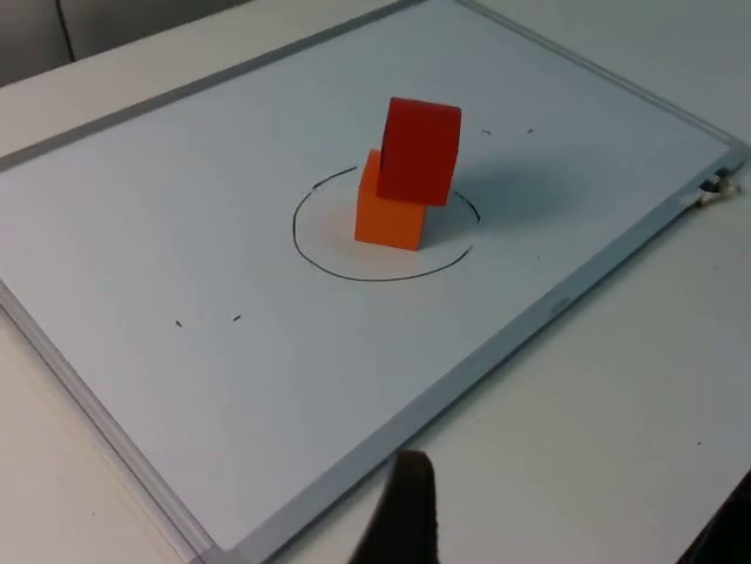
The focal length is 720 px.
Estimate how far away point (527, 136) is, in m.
0.65
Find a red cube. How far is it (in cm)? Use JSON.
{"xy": [420, 134], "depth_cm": 47.5}
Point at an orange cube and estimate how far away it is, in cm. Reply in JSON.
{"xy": [387, 222], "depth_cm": 52.5}
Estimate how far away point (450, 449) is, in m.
0.44
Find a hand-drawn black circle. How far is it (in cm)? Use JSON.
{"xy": [420, 275], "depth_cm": 52.5}
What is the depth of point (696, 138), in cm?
67.0
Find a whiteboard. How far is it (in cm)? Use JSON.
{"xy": [262, 376], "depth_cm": 46.0}
